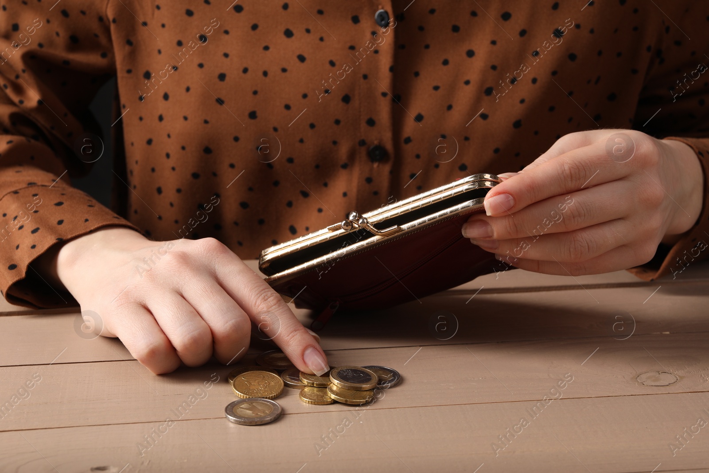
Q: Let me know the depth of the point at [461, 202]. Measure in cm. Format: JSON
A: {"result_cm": 40.7}
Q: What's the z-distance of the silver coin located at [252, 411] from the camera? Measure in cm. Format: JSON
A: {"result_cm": 36.8}
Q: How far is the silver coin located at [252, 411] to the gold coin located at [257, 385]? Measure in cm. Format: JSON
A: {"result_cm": 2.4}
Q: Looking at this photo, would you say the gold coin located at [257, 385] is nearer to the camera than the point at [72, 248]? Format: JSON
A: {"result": true}
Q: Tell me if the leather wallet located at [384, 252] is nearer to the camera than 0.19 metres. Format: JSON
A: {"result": false}
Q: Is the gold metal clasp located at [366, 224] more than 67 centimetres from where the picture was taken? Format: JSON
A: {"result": false}
